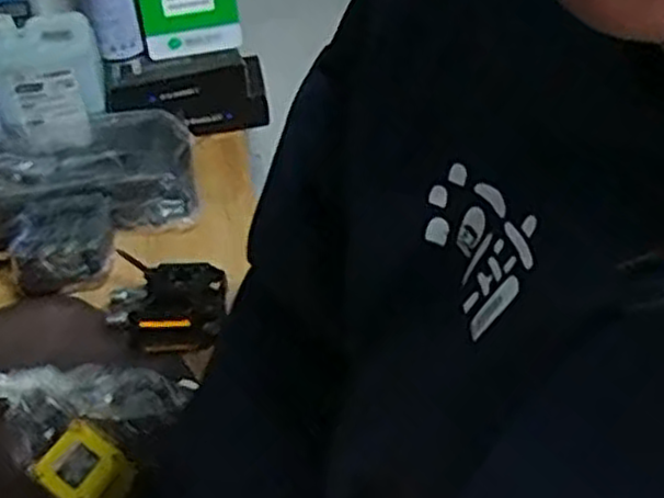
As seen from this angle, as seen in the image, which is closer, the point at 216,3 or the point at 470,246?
the point at 470,246

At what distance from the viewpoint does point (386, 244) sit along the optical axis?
332 millimetres

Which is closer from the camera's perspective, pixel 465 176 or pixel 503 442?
pixel 503 442

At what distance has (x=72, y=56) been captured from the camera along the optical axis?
0.88m

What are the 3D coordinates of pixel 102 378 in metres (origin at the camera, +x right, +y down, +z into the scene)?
(-0.180, 0.101, 0.648)

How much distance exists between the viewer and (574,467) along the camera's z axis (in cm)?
22.0

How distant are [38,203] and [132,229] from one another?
97 mm

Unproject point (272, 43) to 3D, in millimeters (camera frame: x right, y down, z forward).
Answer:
(-72, -247, 975)

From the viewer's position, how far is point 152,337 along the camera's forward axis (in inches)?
29.34

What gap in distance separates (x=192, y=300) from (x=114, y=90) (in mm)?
285

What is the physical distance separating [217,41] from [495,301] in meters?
0.76

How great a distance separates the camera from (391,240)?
330 mm

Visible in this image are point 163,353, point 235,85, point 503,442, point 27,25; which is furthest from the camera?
point 235,85

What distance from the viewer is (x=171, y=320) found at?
75.2 cm

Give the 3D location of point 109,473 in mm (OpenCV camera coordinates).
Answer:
(-161, 161, 601)

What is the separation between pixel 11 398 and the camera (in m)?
0.61

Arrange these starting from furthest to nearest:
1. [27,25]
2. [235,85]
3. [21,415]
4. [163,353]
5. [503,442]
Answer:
1. [235,85]
2. [27,25]
3. [163,353]
4. [21,415]
5. [503,442]

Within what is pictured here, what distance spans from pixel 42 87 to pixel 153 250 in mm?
221

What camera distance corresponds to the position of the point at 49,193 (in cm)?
84.1

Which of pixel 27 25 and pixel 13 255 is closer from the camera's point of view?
pixel 13 255

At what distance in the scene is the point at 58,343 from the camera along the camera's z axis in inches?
29.28

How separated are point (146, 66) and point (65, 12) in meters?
0.11

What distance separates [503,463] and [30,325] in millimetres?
608
